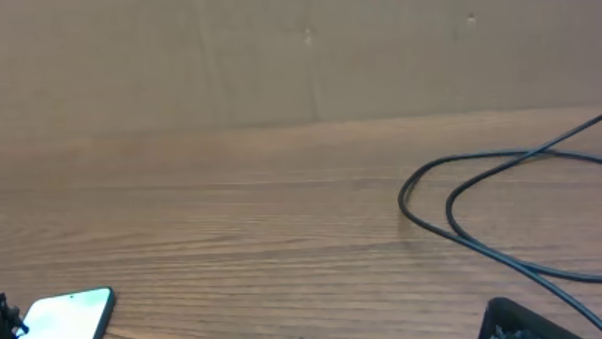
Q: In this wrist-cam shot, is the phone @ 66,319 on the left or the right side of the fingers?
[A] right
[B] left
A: B
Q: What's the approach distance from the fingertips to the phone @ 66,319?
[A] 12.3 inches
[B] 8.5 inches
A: B
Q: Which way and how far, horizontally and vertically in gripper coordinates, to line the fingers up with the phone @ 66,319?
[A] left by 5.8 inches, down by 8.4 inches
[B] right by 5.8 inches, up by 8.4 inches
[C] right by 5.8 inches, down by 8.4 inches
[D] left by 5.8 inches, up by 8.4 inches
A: A
